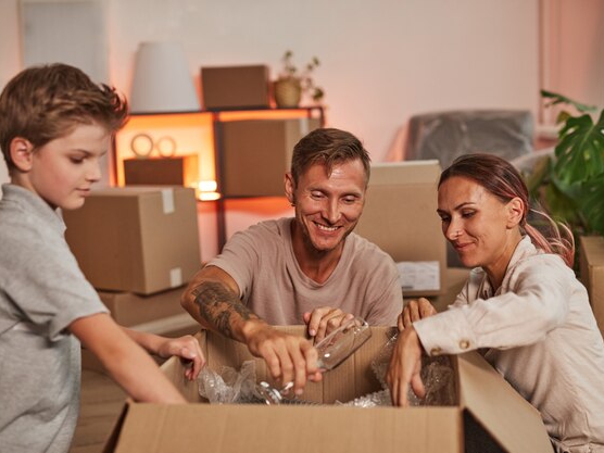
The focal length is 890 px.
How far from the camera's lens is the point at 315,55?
17.0ft

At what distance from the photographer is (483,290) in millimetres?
1654

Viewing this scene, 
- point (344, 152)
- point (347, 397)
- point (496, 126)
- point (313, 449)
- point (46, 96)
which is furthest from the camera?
point (496, 126)

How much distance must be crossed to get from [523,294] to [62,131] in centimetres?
71

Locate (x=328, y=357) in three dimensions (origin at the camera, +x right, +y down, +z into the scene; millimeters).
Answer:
(44, 215, 1460)

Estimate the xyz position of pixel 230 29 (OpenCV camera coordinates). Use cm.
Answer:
(-41, -115, 520)

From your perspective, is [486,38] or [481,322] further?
[486,38]

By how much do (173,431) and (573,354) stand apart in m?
0.74

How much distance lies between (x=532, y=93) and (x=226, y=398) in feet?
13.2

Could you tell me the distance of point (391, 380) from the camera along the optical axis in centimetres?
128

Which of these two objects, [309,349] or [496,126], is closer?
[309,349]

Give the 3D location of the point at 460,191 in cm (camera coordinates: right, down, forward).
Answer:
(28, -6, 159)

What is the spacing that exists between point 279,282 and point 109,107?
0.86 m

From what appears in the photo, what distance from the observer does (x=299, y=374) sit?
4.27ft

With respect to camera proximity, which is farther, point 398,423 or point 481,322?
point 481,322

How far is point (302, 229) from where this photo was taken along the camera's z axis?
2004 millimetres

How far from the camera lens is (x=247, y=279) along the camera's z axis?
198cm

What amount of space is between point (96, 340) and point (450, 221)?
732 mm

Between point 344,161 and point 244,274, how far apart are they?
1.09 ft

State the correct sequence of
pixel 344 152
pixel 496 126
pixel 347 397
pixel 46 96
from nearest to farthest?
1. pixel 46 96
2. pixel 347 397
3. pixel 344 152
4. pixel 496 126

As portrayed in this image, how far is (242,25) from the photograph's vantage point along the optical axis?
204 inches

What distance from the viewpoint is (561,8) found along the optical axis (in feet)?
15.7

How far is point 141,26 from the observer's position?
5.20 meters
